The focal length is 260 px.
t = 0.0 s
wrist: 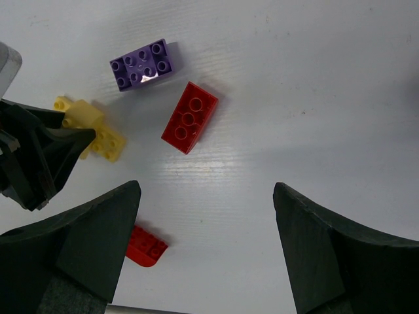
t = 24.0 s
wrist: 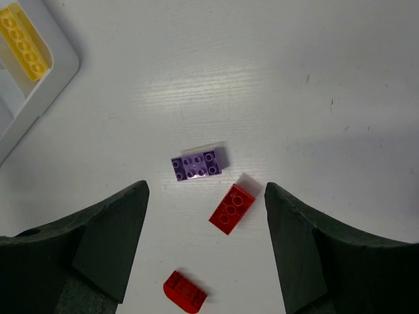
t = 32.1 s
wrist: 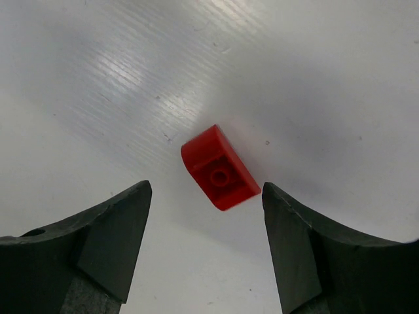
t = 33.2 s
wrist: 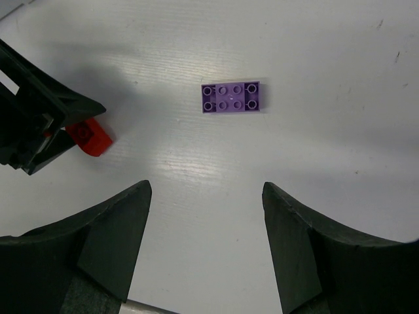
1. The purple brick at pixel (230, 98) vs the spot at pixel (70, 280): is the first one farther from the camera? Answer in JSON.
{"answer": true}
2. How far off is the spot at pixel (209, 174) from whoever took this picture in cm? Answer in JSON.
{"answer_cm": 32.0}
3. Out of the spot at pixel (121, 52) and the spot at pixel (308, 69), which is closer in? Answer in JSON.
{"answer": "spot at pixel (308, 69)"}
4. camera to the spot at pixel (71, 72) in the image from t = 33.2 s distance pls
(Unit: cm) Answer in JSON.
{"answer_cm": 33.4}
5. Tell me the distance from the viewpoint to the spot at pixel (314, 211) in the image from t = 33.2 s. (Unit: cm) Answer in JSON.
{"answer_cm": 9.8}
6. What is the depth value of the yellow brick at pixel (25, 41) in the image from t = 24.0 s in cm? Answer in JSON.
{"answer_cm": 36.3}
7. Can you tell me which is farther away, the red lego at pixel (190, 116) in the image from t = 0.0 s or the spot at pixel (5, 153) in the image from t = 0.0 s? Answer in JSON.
{"answer": "red lego at pixel (190, 116) in the image from t = 0.0 s"}
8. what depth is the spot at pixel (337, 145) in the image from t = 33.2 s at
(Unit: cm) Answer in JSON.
{"answer_cm": 28.1}
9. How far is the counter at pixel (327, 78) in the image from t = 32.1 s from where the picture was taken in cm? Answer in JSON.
{"answer_cm": 16.7}
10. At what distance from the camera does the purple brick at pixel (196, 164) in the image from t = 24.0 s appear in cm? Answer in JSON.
{"answer_cm": 32.1}
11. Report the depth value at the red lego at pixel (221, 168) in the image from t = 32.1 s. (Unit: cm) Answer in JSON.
{"answer_cm": 17.0}
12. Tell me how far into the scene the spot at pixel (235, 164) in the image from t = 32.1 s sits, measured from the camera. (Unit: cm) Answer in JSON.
{"answer_cm": 17.0}
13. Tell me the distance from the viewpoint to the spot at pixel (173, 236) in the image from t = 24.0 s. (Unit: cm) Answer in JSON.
{"answer_cm": 38.6}
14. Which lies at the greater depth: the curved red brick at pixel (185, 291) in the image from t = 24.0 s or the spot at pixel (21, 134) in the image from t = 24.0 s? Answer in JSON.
{"answer": "spot at pixel (21, 134) in the image from t = 24.0 s"}
